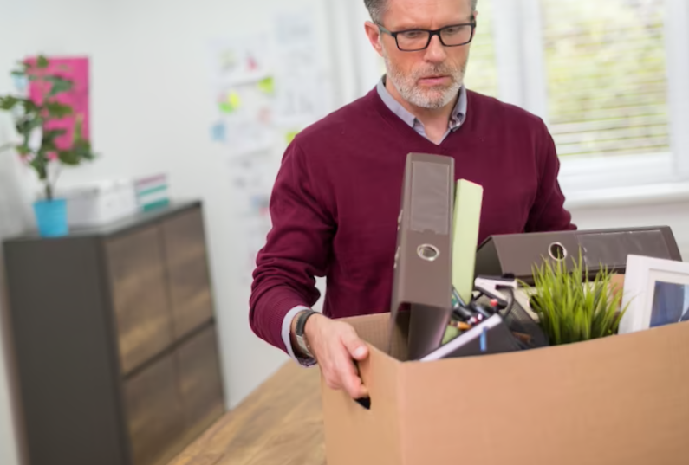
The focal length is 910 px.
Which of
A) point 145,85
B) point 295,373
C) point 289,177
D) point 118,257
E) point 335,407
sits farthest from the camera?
point 145,85

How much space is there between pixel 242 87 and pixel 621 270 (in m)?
3.02

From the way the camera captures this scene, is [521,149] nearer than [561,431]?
No

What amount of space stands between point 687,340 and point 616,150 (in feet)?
9.74

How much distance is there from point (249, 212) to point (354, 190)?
2.48m

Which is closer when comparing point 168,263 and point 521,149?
point 521,149

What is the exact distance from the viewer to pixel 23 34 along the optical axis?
3.51m

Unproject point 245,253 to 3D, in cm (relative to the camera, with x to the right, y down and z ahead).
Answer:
(-44, 9, 410)

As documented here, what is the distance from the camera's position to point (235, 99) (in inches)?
158

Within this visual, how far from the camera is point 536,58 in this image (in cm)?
372

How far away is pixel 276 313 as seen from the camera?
132 centimetres

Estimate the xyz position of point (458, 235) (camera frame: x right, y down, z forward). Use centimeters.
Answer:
(12, 0, 99)

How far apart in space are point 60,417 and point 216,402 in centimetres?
86

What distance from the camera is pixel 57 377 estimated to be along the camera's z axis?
329 centimetres

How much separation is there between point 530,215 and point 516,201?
0.12 m

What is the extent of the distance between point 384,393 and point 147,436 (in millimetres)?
2758

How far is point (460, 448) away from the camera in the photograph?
855mm

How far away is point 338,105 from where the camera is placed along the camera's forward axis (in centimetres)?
389

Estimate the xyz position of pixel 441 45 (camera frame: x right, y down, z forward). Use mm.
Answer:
(163, -314, 1526)

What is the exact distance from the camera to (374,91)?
5.70ft

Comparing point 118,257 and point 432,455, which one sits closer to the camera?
point 432,455

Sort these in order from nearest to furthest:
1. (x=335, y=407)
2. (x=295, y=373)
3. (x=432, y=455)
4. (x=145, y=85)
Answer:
(x=432, y=455) → (x=335, y=407) → (x=295, y=373) → (x=145, y=85)

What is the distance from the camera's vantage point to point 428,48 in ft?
5.03
